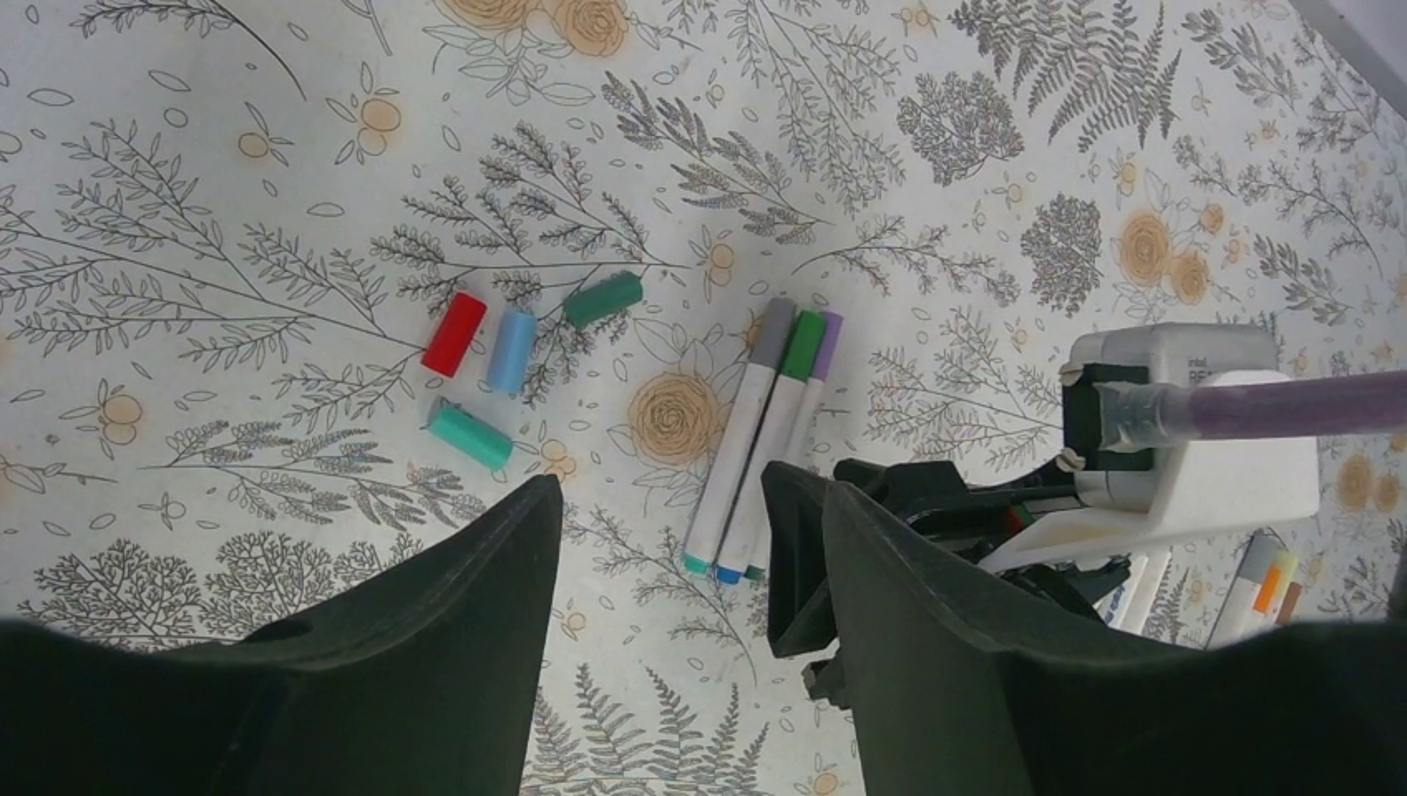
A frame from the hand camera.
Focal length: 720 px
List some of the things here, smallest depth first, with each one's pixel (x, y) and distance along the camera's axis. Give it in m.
- red marker cap: [465, 314]; 0.260 m
- teal marker cap: [486, 445]; 0.265 m
- blue marker cap: [516, 334]; 0.267 m
- white marker: [715, 504]; 0.304 m
- green marker cap: [810, 327]; 0.308 m
- white marker: [1233, 622]; 0.440 m

